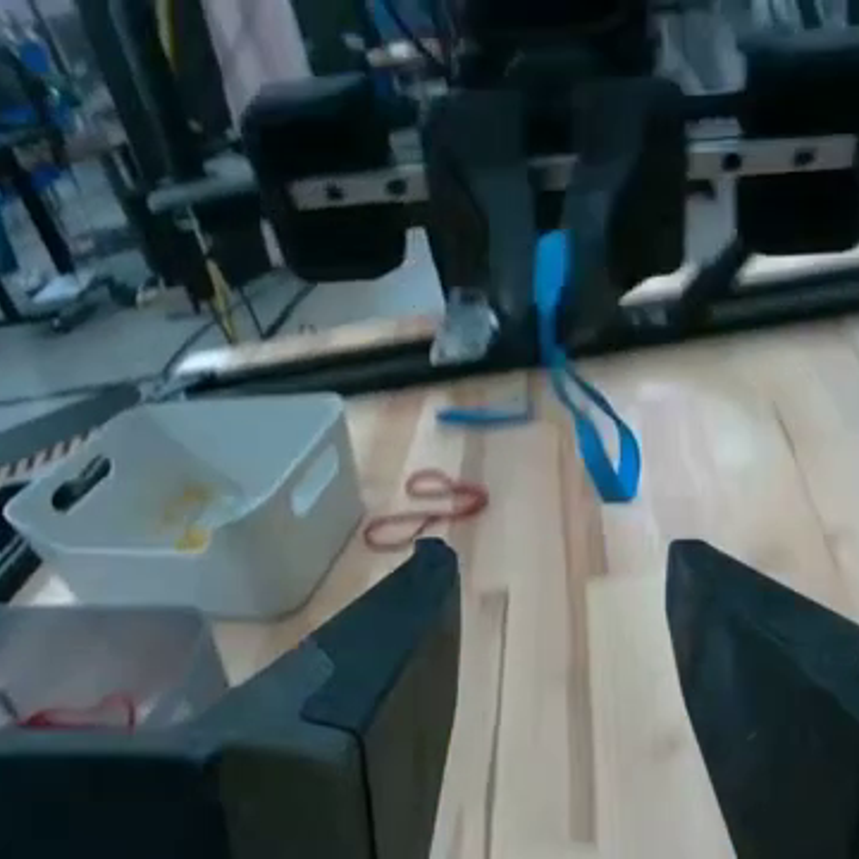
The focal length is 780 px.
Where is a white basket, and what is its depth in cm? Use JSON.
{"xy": [254, 454], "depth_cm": 56.5}
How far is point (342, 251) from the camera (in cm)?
25.2
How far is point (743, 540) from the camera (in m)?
0.435
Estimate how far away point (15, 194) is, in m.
4.336
